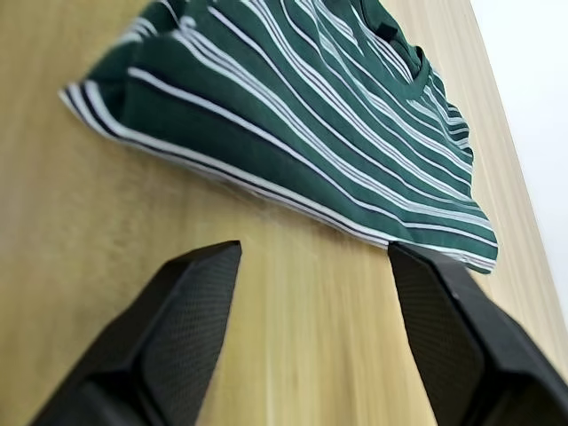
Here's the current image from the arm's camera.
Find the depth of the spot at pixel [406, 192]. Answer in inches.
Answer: It's roughly 8.3 in from the lens.
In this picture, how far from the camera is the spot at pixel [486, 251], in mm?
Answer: Around 229 mm.
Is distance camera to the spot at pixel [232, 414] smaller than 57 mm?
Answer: no
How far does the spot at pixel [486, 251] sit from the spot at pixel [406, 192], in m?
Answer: About 0.091 m, straight-line.
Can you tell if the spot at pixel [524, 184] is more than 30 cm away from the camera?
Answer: yes
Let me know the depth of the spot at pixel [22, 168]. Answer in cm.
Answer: The camera is 8.6 cm from the spot at pixel [22, 168].
